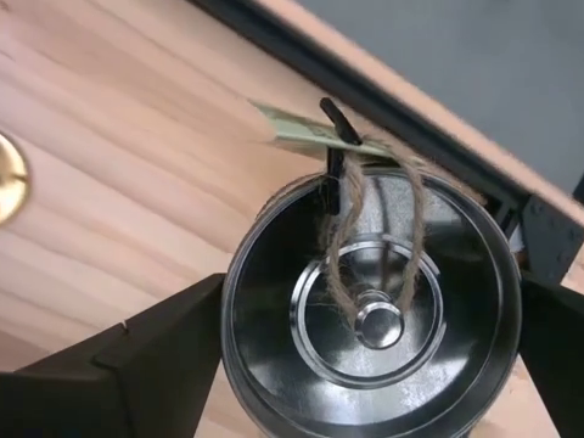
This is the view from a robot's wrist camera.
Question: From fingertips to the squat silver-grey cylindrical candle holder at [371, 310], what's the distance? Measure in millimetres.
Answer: About 19 millimetres straight-line.

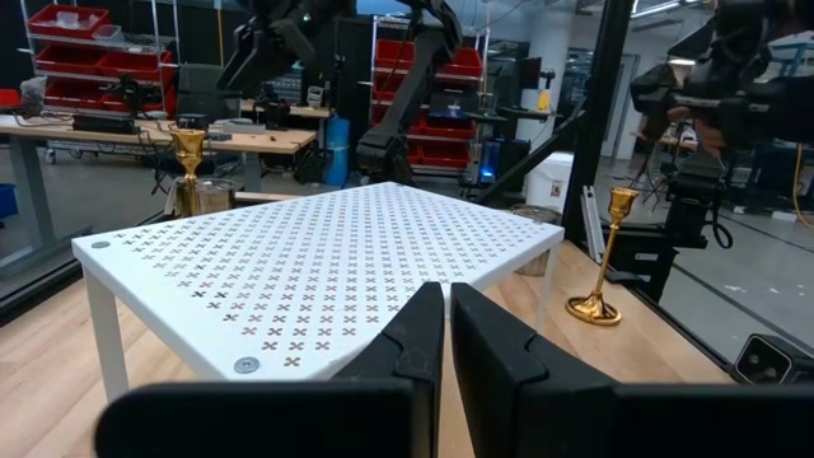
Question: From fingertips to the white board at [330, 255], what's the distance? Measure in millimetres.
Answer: About 180 millimetres straight-line.

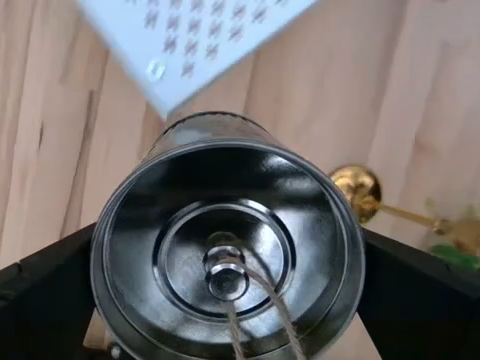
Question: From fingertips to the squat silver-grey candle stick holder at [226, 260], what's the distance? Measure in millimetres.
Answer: About 29 millimetres straight-line.

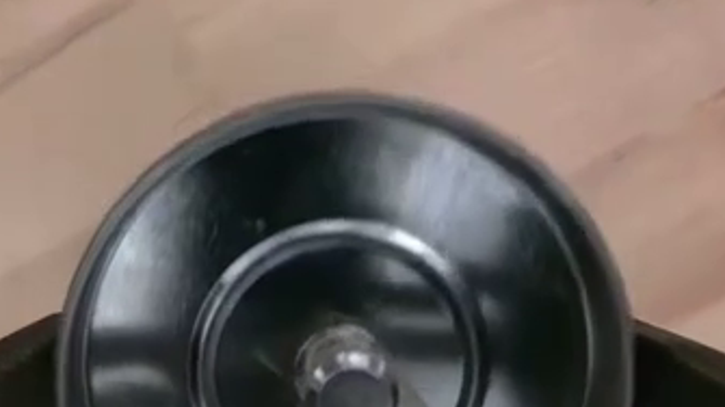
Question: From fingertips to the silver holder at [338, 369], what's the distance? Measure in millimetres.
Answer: About 26 millimetres straight-line.

